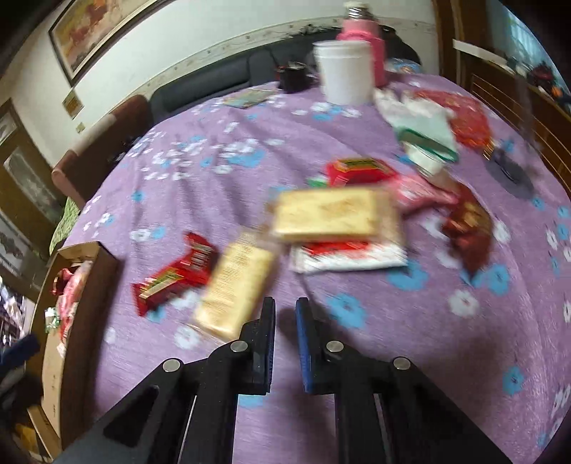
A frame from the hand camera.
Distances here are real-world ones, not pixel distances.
how far is it the spot at pixel (458, 324) to the spot at pixel (466, 234)
2.2 in

Let me know the depth of the spot at pixel (458, 324).
3.7 in

What's the depth of the spot at pixel (254, 111) in this frame?
13.1 in

Pick the nearer of the spot at pixel (180, 266) and the spot at pixel (466, 234).
the spot at pixel (466, 234)

Between the spot at pixel (364, 221) and the spot at pixel (258, 201), which is further from where the shot was taken?
the spot at pixel (258, 201)

Please tell me the depth of the spot at pixel (255, 253) as seen from the camera.
5.7 in

